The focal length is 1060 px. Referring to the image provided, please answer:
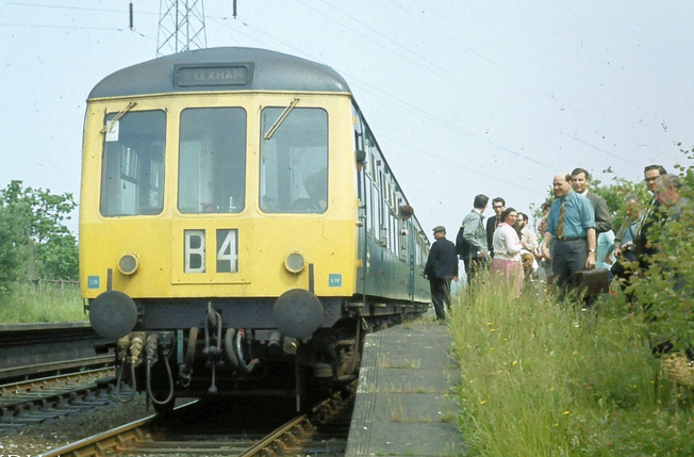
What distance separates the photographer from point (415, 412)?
7369 millimetres

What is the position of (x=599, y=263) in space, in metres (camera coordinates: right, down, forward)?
(2.93, 0.41, 12.37)

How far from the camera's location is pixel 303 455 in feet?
27.9

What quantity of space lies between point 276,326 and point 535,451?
3800mm

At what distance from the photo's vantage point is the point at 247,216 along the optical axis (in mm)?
9097

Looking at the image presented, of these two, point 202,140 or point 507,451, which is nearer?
point 507,451

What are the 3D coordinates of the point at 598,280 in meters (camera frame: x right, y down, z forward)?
(2.27, 0.47, 9.60)

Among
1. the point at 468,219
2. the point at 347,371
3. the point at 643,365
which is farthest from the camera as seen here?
the point at 468,219

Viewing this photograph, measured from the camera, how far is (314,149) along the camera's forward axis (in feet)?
30.8

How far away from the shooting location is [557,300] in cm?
1061

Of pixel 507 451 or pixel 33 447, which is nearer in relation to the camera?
pixel 507 451

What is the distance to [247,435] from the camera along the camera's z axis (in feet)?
31.9

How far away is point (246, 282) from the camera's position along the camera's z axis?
29.5 feet

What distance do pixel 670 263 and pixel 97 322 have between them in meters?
5.39

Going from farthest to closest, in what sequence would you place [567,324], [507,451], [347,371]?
[347,371], [567,324], [507,451]

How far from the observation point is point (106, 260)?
921cm

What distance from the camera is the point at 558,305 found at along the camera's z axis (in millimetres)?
9750

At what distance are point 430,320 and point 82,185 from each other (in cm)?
712

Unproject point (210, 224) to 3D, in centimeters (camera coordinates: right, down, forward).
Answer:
(-119, -4, 917)

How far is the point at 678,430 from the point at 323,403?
7.26 metres

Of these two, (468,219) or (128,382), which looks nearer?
(128,382)

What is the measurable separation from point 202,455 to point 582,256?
4314 millimetres

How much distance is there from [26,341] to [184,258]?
8.75 meters
